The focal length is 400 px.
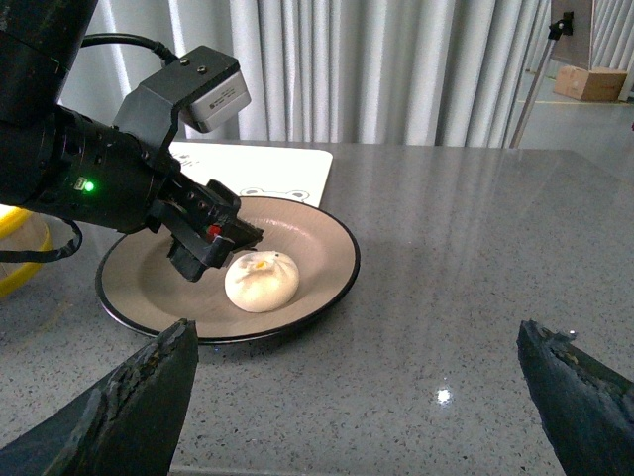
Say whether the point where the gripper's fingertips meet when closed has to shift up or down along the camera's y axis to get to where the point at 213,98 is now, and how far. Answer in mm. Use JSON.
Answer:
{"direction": "up", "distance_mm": 110}

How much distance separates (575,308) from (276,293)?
0.907 feet

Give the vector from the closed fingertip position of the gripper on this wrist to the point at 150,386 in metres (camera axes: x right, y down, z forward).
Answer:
(-0.040, 0.005, -0.025)

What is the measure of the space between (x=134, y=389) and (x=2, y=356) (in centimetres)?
32.0

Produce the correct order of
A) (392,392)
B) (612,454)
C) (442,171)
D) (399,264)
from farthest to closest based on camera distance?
(442,171)
(399,264)
(392,392)
(612,454)

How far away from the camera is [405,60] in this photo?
0.735m

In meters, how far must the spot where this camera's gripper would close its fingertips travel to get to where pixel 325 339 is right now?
0.231

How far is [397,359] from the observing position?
1.006 feet

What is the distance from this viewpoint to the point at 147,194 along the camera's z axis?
245 mm

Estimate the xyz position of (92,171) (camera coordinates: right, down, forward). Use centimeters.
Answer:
(-12.4, -4.0, 21.5)

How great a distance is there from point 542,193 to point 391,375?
0.451 meters

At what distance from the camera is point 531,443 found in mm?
248

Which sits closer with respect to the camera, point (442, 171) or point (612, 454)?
point (612, 454)

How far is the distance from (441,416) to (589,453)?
0.204m

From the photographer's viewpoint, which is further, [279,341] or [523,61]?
[523,61]

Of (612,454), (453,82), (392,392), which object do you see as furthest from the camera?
(453,82)

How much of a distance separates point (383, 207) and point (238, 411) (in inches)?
13.86

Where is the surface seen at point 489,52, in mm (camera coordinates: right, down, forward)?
(309, -342, 700)

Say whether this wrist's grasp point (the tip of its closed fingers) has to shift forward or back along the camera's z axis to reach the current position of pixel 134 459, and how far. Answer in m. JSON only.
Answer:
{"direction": "back", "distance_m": 0.028}

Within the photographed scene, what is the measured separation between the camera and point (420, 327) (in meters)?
0.338

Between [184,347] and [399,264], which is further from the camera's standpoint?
[399,264]

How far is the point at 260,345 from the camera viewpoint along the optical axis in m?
0.318

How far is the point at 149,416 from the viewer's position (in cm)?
7.6

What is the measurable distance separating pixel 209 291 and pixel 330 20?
0.552 meters

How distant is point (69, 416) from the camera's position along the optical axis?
0.065 metres

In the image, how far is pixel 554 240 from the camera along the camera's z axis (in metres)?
0.473

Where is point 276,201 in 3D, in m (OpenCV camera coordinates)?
(-0.045, -0.045, 0.435)
